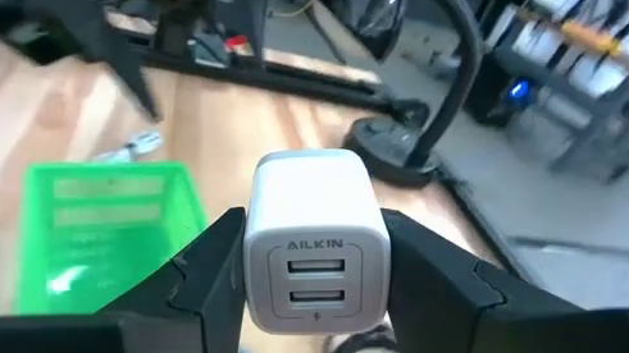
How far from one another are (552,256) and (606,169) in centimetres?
169.4

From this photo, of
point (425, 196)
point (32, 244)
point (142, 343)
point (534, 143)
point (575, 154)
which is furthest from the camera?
point (534, 143)

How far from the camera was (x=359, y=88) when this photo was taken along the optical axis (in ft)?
2.327

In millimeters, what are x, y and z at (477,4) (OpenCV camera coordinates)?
(1463, -1562, 3816)

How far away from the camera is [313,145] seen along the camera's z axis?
1.777 feet

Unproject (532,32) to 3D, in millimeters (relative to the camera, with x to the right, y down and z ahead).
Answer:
(1751, -1168, 3450)

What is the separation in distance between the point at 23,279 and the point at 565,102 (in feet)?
12.233

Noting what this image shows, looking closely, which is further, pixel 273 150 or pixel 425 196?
pixel 425 196

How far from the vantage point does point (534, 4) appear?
11.453ft

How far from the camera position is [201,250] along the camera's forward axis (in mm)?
79

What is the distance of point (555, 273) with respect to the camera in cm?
205.7

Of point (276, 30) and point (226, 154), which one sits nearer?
point (226, 154)

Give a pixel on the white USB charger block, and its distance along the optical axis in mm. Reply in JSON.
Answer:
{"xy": [318, 241], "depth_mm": 87}

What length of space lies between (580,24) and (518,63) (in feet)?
1.800

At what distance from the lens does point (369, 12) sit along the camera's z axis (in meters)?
0.460

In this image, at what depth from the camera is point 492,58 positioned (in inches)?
132.08

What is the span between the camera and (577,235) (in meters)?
2.402
